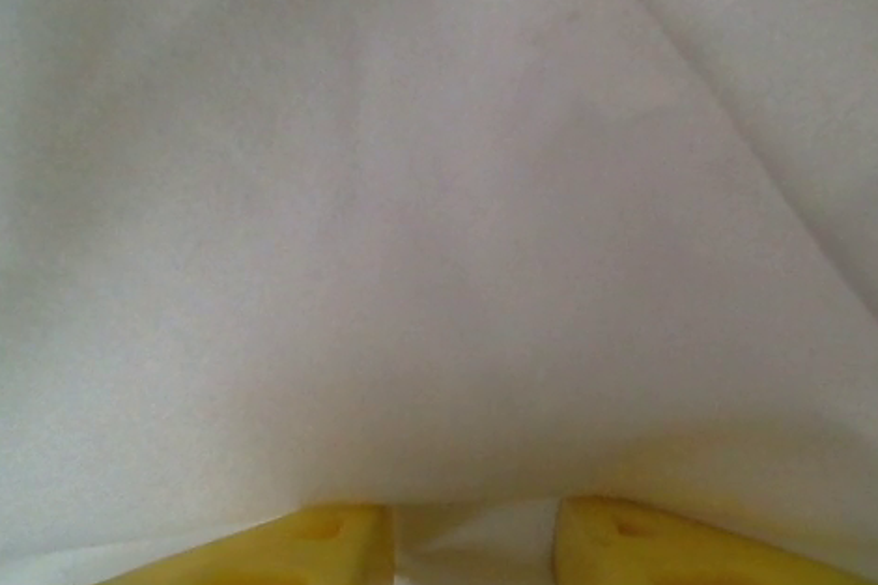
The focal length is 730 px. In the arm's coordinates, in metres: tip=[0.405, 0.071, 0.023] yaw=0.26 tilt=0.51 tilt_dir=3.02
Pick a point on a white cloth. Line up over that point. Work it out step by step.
White cloth: pixel (424, 159)
Spot straight below the gripper: (479, 522)
Offset right in the picture ~ -0.010 m
Offset up in the picture ~ 0.045 m
Picture right, in the arm's axes = (cos(yaw), sin(yaw)) = (cos(0.26), sin(0.26)) = (0.966, 0.257)
Picture up, in the arm's axes = (-sin(yaw), cos(yaw)) = (-0.257, 0.966)
Move = offset right * picture right + offset up * picture up = -0.010 * (0.966, 0.257) + 0.045 * (-0.257, 0.966) = (-0.021, 0.041) m
New position = tip + move = (0.405, 0.071) + (-0.021, 0.041) = (0.384, 0.112) m
Distance to move = sqrt((-0.021)**2 + 0.041**2) = 0.046 m
Already lined up (within 0.02 m)? 0.046 >= 0.02, so no
